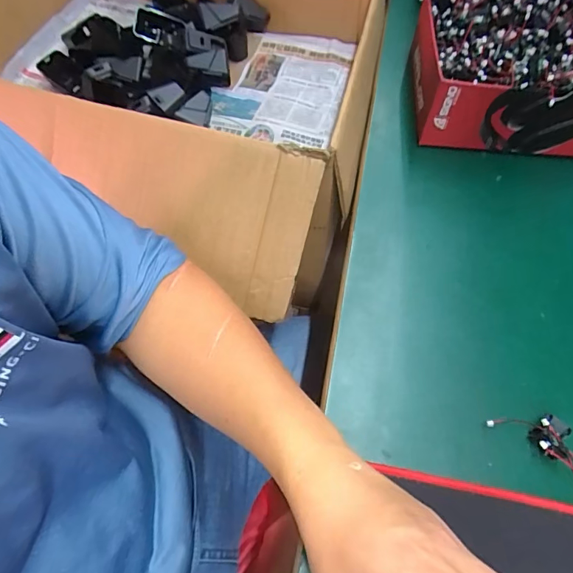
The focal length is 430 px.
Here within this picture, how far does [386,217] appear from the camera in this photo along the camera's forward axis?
0.442m

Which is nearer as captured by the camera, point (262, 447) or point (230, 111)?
point (262, 447)

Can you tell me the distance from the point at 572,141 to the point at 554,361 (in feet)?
0.800

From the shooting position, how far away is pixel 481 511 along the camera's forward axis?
12.85 inches

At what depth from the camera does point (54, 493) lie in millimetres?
302

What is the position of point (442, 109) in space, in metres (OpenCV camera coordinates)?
(0.164, -0.186, 0.424)

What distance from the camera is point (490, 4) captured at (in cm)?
42.5

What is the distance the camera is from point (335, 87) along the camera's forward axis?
60.1cm

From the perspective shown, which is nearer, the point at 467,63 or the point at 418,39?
the point at 467,63

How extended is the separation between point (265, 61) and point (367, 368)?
49.7cm

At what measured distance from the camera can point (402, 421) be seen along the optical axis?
356 mm

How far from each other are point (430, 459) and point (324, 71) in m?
0.539

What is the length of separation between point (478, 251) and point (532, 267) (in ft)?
0.175

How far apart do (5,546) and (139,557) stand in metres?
0.128

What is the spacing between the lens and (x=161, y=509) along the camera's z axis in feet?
1.307

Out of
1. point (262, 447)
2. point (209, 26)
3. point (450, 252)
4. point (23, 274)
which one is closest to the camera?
point (23, 274)

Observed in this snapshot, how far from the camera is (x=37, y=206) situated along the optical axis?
0.270m

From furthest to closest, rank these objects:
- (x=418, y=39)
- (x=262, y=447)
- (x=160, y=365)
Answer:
(x=418, y=39)
(x=160, y=365)
(x=262, y=447)

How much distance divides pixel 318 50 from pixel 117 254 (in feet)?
1.603

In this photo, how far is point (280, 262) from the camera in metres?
0.444

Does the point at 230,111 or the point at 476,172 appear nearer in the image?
the point at 476,172

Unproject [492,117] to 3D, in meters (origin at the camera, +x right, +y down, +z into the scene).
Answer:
(0.216, -0.177, 0.419)

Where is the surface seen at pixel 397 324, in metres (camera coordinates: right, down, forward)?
(0.103, 0.034, 0.393)
